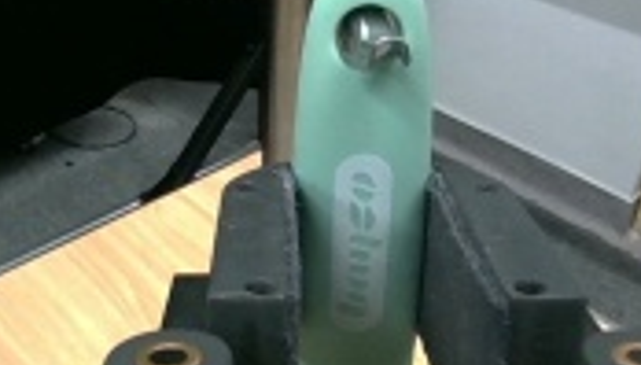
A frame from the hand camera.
Please verify whether the lens is less than 400 centimeters from the surface at (156, 64).
Yes
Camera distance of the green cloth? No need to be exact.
I can't see the green cloth here.
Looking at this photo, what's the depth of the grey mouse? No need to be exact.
I'd need a view that shows the grey mouse, and this one doesn't.
camera to the surface at (230, 23) distance pls
No need to be exact.
About 209 centimeters
